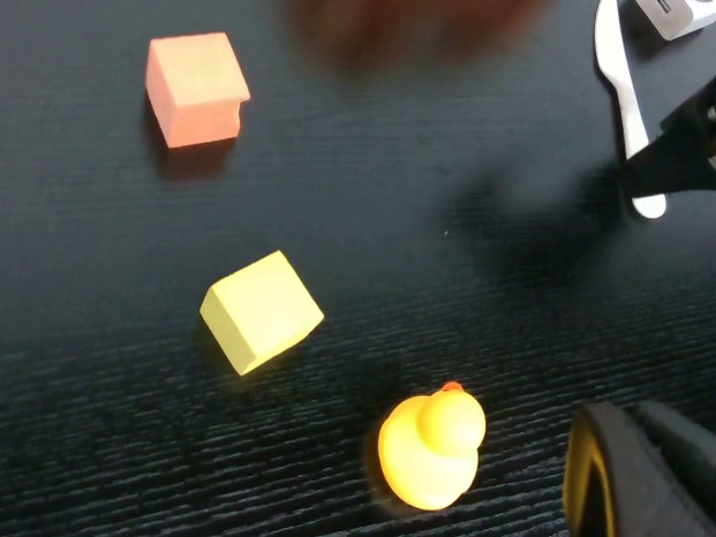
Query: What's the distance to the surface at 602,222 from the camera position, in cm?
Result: About 43.5cm.
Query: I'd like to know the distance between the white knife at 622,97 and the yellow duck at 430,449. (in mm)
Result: Best guess: 308mm.
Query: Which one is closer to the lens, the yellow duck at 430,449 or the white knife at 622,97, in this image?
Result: The yellow duck is closer.
